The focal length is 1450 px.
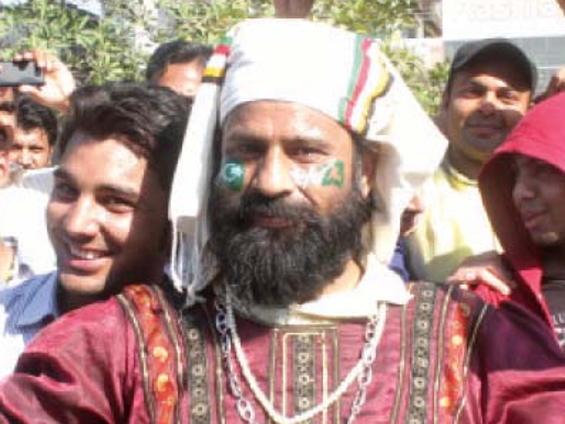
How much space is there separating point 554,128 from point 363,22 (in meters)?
7.10

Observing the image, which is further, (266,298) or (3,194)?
(3,194)

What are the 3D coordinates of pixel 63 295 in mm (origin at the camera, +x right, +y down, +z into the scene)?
(-488, 185, 3203)

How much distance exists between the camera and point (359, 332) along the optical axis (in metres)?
2.88

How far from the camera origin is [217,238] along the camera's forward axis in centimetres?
287

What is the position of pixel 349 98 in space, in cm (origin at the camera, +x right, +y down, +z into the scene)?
(13, -23, 291)

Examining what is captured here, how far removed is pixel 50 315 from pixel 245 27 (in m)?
0.76

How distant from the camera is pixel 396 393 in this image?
280 cm

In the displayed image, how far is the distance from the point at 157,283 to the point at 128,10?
5.34 m

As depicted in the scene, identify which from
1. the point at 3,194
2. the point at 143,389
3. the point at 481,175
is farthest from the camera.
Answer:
the point at 3,194

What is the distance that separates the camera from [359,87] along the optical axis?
2.93 metres

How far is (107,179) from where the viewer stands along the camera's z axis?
10.2ft

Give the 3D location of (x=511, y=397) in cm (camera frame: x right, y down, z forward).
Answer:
(45, 37, 284)

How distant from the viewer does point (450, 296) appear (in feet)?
9.72

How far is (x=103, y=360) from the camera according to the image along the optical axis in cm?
279

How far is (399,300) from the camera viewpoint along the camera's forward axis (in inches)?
115

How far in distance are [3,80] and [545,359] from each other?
3.19m

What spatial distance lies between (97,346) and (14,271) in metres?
1.68

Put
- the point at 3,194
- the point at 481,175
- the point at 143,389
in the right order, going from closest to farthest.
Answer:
the point at 143,389 → the point at 481,175 → the point at 3,194

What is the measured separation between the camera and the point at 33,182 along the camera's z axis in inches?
211

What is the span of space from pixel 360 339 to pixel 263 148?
16.7 inches

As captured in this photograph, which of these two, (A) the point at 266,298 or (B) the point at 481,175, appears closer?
(A) the point at 266,298

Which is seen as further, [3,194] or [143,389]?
[3,194]
